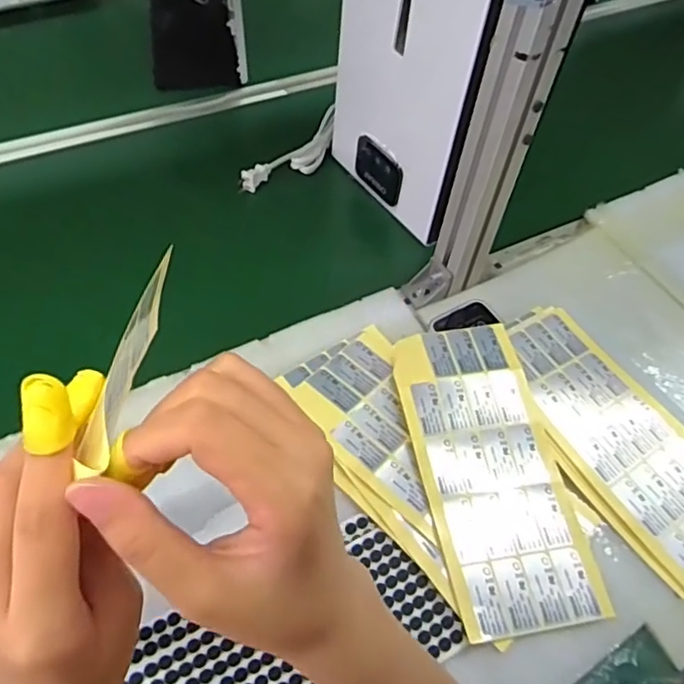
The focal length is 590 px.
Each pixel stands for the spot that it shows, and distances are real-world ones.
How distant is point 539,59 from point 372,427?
33.4cm

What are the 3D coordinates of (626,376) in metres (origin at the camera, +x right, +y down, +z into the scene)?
(0.290, 0.036, 0.610)

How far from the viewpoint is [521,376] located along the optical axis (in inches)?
22.64

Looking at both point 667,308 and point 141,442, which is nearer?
point 141,442

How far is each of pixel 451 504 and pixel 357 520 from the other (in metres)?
0.082

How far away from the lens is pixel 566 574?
1.592 ft

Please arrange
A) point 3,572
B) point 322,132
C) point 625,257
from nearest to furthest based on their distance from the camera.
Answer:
1. point 3,572
2. point 625,257
3. point 322,132

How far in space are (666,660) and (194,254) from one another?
2.585 feet

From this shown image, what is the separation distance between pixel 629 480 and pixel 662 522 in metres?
0.043

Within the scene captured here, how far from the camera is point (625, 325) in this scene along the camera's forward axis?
668 millimetres

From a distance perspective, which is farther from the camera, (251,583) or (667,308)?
(667,308)

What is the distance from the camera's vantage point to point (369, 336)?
24.16 inches

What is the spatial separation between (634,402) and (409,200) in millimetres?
330

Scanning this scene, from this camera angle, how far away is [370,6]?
60.9 cm

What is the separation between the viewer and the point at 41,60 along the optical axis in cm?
100.3

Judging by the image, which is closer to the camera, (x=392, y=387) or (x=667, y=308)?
(x=392, y=387)

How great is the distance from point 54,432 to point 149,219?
76.0 centimetres

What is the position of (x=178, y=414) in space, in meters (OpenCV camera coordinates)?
(-0.052, 0.023, 0.188)

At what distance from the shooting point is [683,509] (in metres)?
0.527

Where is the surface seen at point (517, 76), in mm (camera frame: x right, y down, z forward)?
(136, -206, 465)

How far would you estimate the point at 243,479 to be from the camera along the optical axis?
191mm

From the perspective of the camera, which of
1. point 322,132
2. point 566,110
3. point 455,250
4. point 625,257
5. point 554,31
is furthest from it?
point 566,110

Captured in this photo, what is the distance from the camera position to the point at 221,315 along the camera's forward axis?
0.958 metres
